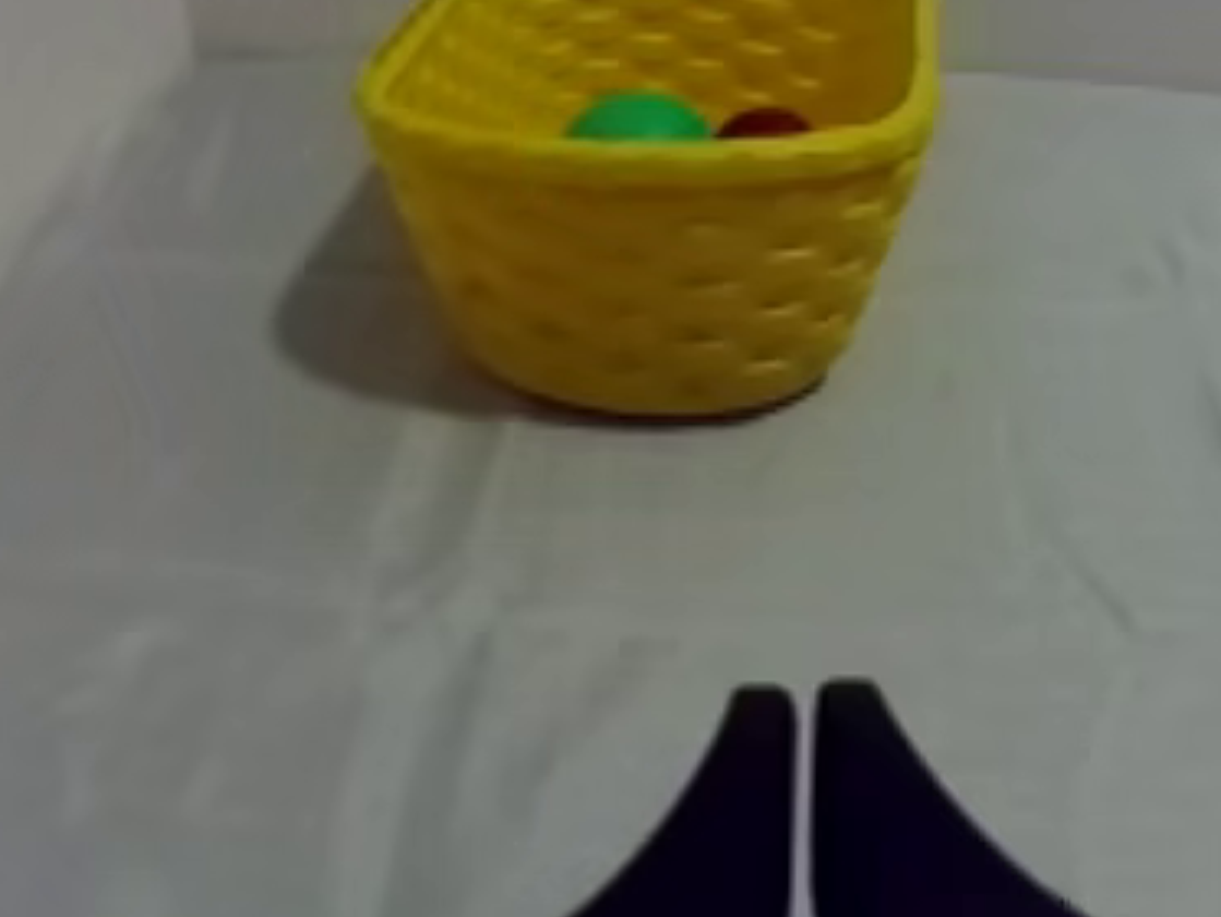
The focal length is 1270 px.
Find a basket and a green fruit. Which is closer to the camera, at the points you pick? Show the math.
Basket: at (649, 270), depth ≈ 38.5 cm
Green fruit: at (643, 106), depth ≈ 47.9 cm
Comparison: 38.5 < 47.9
Closer: basket
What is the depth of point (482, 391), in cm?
44.8
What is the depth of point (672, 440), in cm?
42.6
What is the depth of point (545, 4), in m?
0.54
